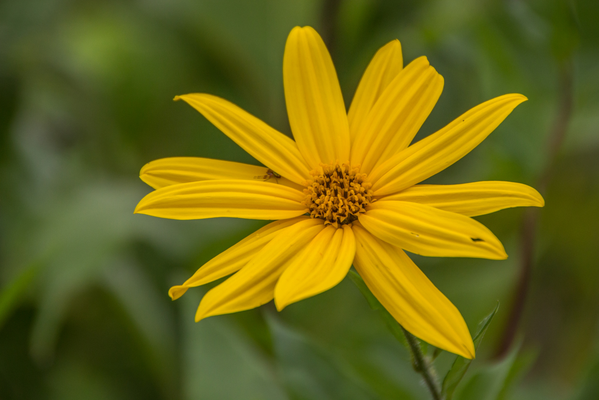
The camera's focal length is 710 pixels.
The bigger of the two, the yellow flower or the yellow petal at [223, 201], is the yellow flower.
The yellow flower sits 0.138 m from the camera.
Seen from the camera, the yellow petal at [223, 201] lies at a depth of 0.130 m.
The 3D distance between the yellow flower at [342, 191] and the yellow petal at [223, 201] comes to 0.024 m.
